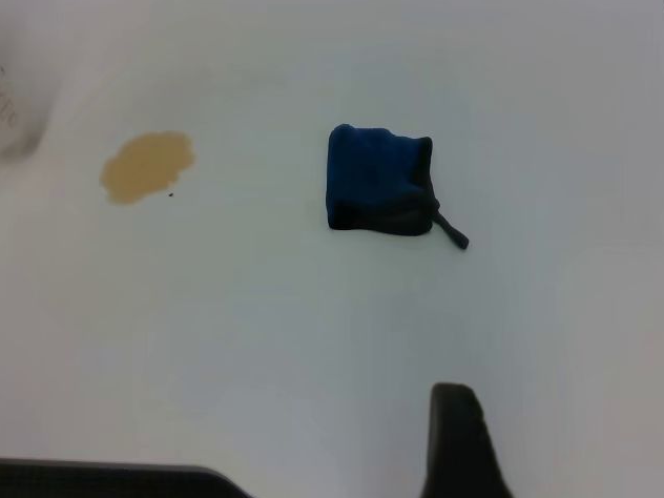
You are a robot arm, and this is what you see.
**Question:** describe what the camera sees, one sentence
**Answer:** A folded dark blue cloth with a black edge and tab lies on a pale surface near a brownish-yellow spill, with dark gripper parts at the bottom of the frame.

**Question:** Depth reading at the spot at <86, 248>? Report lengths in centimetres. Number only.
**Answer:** 56.7

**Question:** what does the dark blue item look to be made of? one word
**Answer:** fabric

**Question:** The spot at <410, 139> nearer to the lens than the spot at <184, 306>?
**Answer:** Nope

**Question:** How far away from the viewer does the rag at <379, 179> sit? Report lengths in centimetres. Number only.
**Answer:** 58.0

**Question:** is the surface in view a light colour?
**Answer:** yes, whitish grey

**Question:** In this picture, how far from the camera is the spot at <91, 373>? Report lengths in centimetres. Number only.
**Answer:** 50.2

